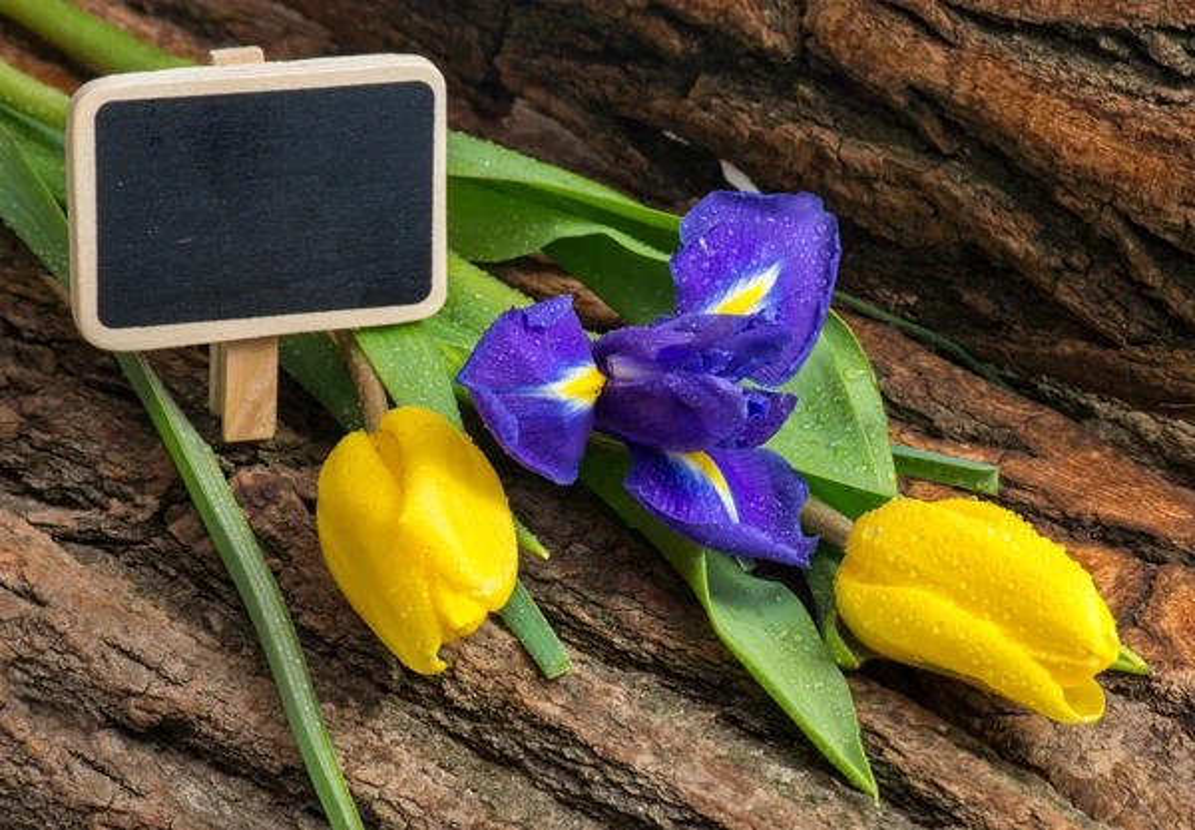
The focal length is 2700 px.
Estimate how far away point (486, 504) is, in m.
0.540
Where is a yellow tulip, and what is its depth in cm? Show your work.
Location: (978, 604)
Opposite edges: (847, 540), (1110, 665)
Size in the image = √((1110 - 847)² + (665 - 540)²) = 291 px
Physical size ≈ 5.7 cm
Depth = focal length × physical size / size in the image = 2700 × 5.7 / 291 = 52.9 cm
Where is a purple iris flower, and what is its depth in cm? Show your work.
Location: (682, 377)
Opposite edges: (538, 472), (837, 265)
Size in the image = √((837 - 538)² + (472 - 265)²) = 364 px
Physical size ≈ 7.4 cm
Depth = focal length × physical size / size in the image = 2700 × 7.4 / 364 = 54.9 cm
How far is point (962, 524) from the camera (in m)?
0.538
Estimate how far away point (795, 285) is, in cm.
57.7
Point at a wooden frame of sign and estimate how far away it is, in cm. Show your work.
Location: (255, 211)
Opposite edges: (72, 263), (443, 156)
Size in the image = √((443 - 72)² + (263 - 156)²) = 386 px
Physical size ≈ 8.0 cm
Depth = focal length × physical size / size in the image = 2700 × 8.0 / 386 = 56.0 cm
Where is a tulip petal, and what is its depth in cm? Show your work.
Location: (958, 647)
Opposite edges: (835, 590), (1102, 713)
Size in the image = √((1102 - 835)² + (713 - 590)²) = 294 px
Physical size ≈ 5.8 cm
Depth = focal length × physical size / size in the image = 2700 × 5.8 / 294 = 53.3 cm
